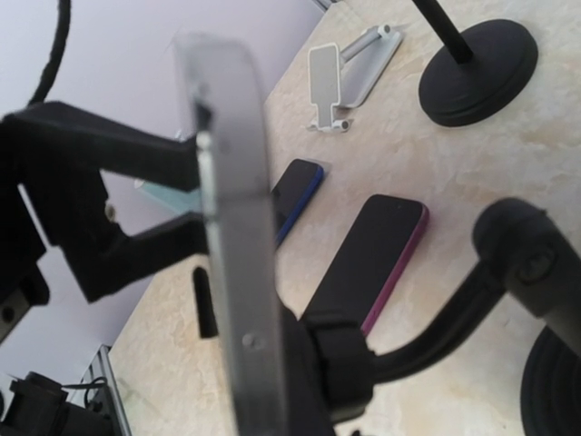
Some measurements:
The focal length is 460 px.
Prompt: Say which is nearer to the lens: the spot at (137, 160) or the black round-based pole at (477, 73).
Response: The spot at (137, 160) is in front.

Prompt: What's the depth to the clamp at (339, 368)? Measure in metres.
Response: I'd say 0.096 m.

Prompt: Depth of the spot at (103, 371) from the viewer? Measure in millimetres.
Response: Roughly 669 mm.

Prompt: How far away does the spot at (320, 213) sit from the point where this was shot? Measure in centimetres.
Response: Estimated at 45.0 cm.

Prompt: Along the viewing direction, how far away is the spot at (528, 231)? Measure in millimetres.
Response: Roughly 90 mm.

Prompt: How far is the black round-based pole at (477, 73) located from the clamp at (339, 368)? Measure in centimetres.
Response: ~32.7 cm

